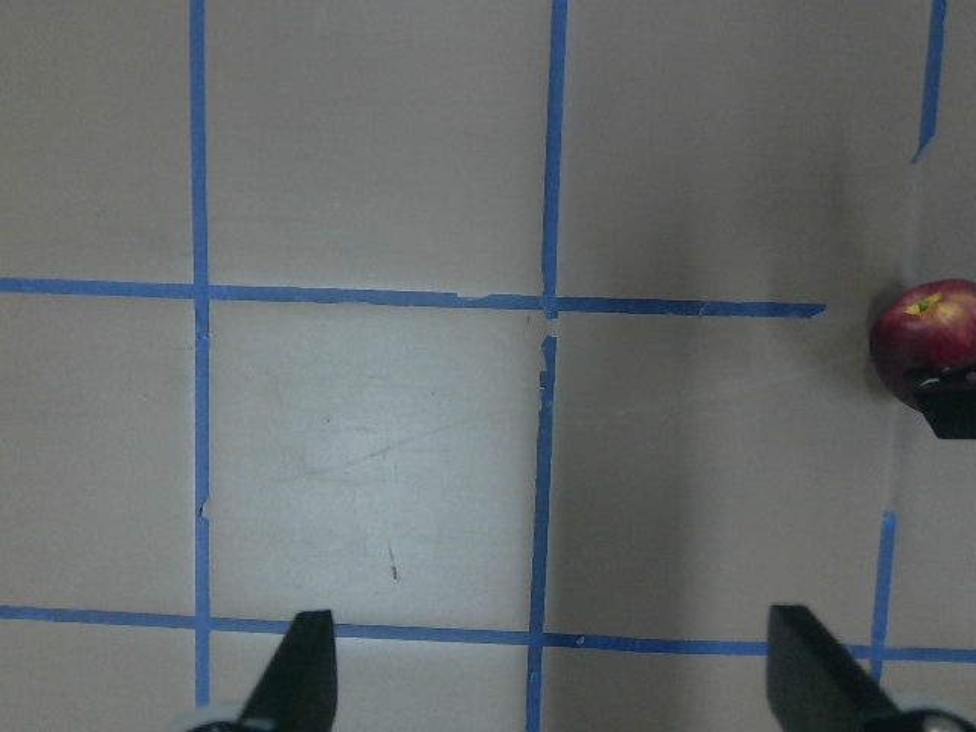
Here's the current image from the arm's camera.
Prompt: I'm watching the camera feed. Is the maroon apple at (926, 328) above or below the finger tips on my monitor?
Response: Above.

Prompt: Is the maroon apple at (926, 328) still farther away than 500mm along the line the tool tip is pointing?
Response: Nope.

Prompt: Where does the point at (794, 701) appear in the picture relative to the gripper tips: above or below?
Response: Below.

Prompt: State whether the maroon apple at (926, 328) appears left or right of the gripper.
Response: Right.

